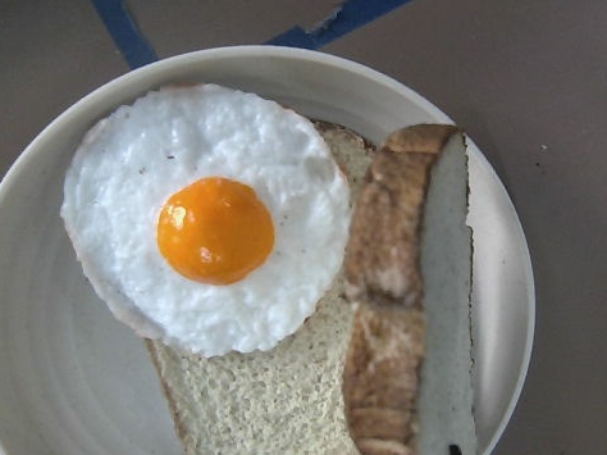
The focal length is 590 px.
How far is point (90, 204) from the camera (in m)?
0.187
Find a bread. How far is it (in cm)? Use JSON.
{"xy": [404, 292], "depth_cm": 12.2}
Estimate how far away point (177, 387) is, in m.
0.213
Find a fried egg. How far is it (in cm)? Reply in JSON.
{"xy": [213, 230], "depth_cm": 18.6}
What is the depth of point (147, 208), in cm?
18.8
